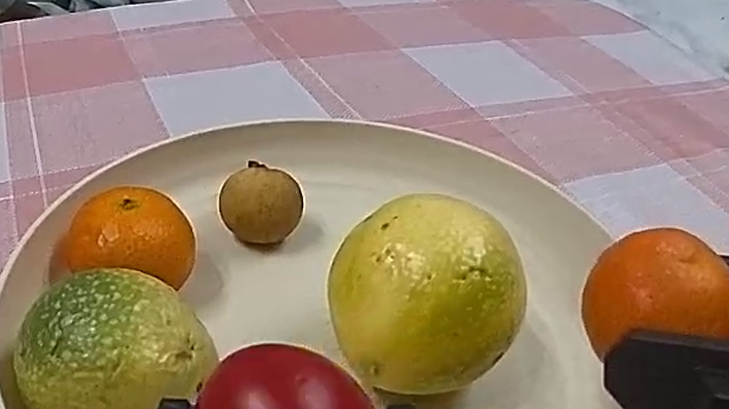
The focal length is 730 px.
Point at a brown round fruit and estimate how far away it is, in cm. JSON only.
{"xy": [262, 205], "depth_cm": 24.2}
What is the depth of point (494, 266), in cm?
17.6
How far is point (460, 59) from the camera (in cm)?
40.2
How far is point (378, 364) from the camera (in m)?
0.176
